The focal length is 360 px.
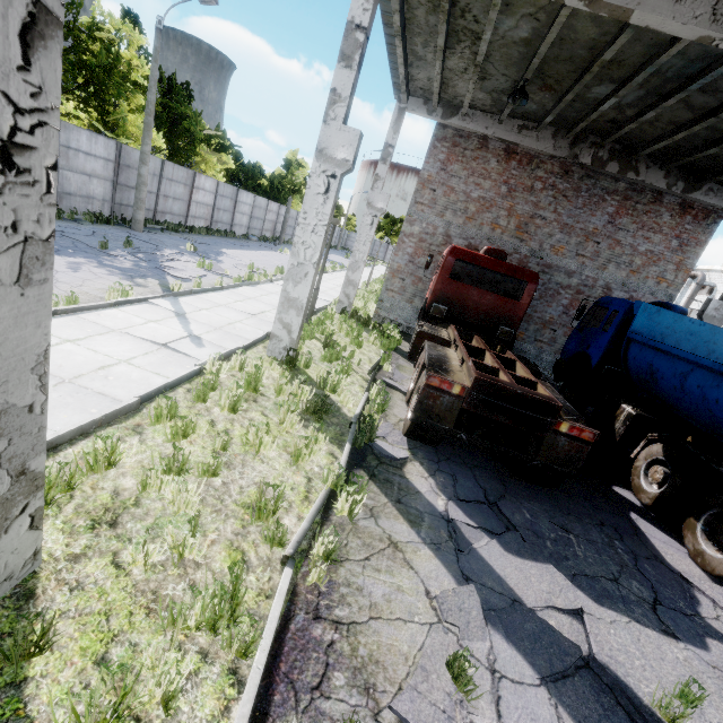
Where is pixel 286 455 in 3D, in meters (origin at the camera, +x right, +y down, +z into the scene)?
(-1.05, 1.32, 5.04)

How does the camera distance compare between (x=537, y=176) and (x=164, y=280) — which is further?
(x=537, y=176)

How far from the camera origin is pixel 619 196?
12953 mm

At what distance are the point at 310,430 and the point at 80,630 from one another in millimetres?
3263

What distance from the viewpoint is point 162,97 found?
2547cm

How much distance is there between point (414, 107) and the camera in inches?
494

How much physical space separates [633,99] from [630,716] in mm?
12733

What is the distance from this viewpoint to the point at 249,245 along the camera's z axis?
1051 inches

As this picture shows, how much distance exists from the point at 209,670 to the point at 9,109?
3.47 meters

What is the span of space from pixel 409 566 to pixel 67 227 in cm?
1723

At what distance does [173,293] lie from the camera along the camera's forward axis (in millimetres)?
9977

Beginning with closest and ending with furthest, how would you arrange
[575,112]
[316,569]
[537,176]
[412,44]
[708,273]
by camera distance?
[316,569] < [412,44] < [575,112] < [537,176] < [708,273]

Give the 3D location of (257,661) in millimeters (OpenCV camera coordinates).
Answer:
(-736, 2111, 2545)

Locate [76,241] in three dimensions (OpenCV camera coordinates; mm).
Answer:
(-9882, -4168, 12523)

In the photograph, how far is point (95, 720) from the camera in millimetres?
2086

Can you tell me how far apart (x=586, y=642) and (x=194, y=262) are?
16479mm

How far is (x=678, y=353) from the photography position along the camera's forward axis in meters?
7.42

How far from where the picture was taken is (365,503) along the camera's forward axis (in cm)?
464

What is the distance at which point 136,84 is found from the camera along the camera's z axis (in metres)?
20.4

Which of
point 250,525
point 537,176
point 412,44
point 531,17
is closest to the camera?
point 250,525

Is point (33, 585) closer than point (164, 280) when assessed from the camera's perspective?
Yes

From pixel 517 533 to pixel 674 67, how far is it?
34.0 ft

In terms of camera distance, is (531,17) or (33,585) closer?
(33,585)
